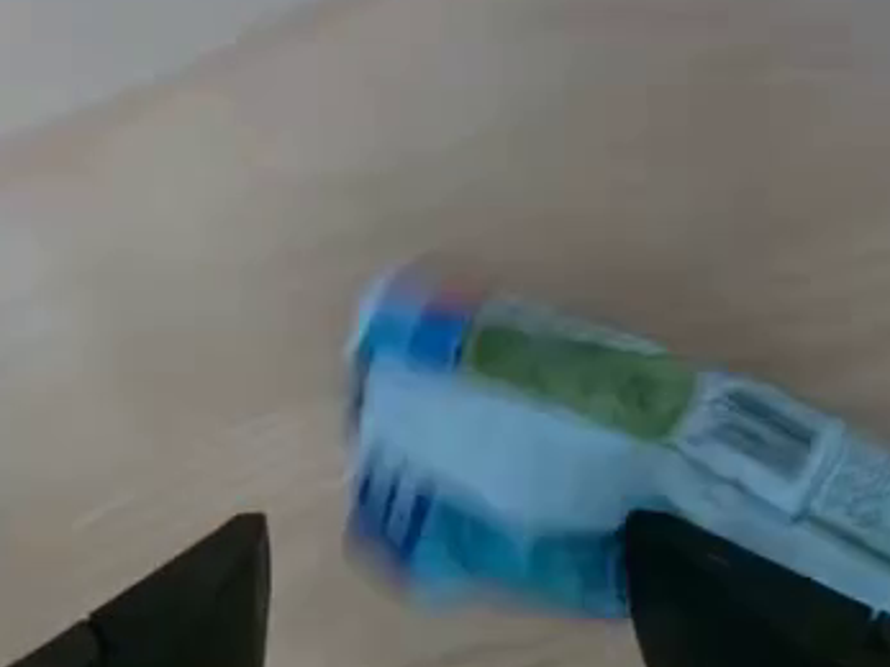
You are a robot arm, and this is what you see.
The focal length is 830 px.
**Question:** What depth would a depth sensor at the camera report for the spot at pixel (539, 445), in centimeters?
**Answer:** 10.5 cm.

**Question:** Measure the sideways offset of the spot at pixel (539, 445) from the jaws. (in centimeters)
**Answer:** 1.2 cm to the right.

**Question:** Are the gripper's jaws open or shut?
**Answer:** The gripper's jaws are open.

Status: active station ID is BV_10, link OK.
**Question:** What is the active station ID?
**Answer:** The active station ID is BV_10.

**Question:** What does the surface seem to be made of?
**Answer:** Possibly light wood or a wood-look material

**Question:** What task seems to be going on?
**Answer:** Picking up or placing a packaged item

